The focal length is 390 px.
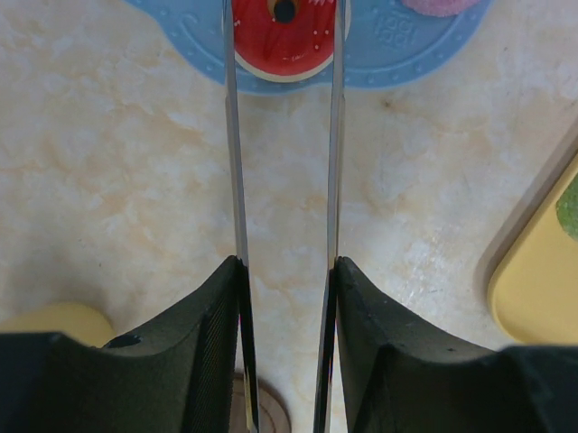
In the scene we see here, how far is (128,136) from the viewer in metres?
0.233

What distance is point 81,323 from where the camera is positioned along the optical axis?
23.7cm

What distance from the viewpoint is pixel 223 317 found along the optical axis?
9.5cm

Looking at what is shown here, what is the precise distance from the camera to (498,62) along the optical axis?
0.722 ft

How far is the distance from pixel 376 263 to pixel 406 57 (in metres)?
0.122

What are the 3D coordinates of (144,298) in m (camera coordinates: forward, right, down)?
(0.257, -0.096, 0.054)

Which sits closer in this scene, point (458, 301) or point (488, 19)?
point (488, 19)

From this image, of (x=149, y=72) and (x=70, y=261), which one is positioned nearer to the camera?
(x=149, y=72)

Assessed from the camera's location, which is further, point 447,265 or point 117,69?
point 447,265

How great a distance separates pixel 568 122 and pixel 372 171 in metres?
0.118

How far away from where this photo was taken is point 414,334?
7.8cm

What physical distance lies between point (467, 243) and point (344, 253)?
77 mm

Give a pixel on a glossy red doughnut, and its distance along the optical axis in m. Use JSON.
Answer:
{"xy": [284, 41], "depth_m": 0.190}

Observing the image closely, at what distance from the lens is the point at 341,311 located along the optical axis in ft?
0.393

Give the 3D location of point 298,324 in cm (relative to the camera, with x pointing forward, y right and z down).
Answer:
(25.9, 0.6, 7.2)

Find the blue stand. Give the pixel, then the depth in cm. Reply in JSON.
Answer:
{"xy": [387, 55], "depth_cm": 20.5}

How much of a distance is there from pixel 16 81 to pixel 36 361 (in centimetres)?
25.7

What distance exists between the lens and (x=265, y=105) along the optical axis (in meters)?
0.228

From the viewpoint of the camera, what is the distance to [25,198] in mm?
243
